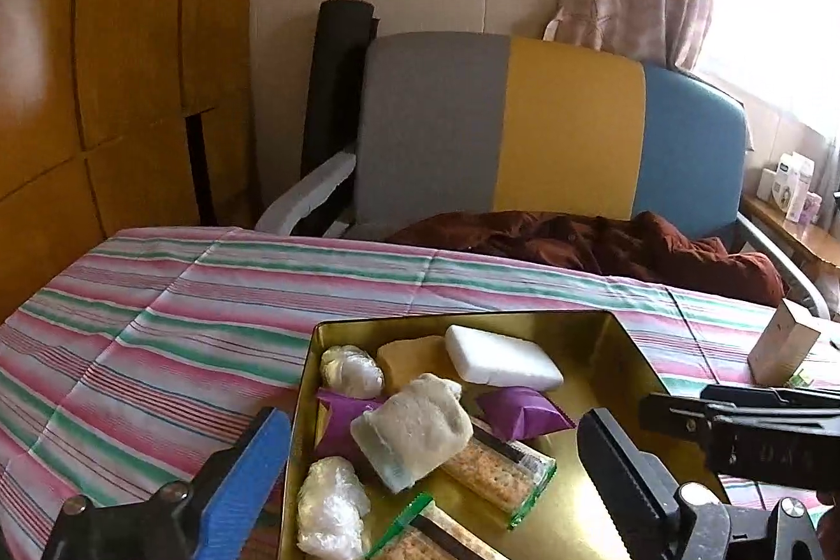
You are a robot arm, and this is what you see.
would the rolled sock @ (412, 427) be more than 4 centimeters across
Yes.
Report the point-to-point distance between the striped tablecloth @ (166, 338) and the rolled sock @ (412, 427). Give it in centimeters.
Around 31.4 centimeters.
Estimate the camera's range to the striped tablecloth @ (166, 338). Give it in centimeters.
Around 36.2 centimeters.
Which is closest to the camera between the rolled sock @ (412, 427) and the gold tin @ (633, 358)?
The rolled sock.
